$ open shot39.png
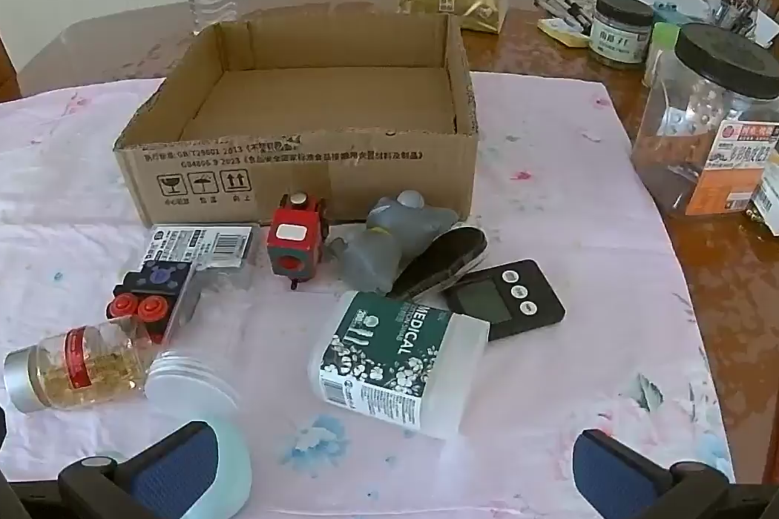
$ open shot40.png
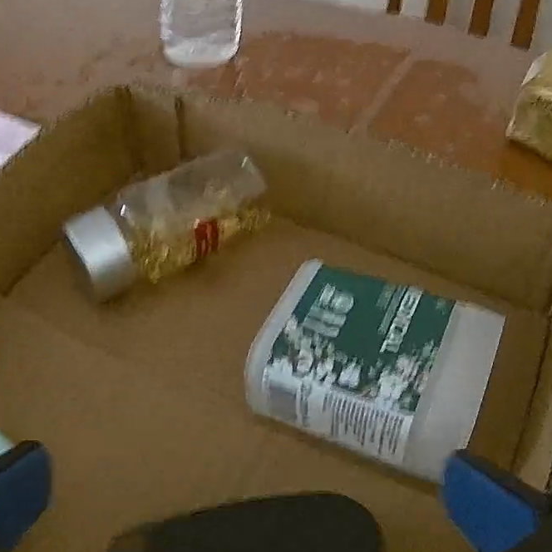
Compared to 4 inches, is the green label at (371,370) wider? No
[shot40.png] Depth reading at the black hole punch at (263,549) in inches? 7 inches
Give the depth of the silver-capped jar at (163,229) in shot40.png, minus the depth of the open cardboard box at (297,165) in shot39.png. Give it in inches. -4 inches
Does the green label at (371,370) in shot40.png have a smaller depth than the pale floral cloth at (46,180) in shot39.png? Yes
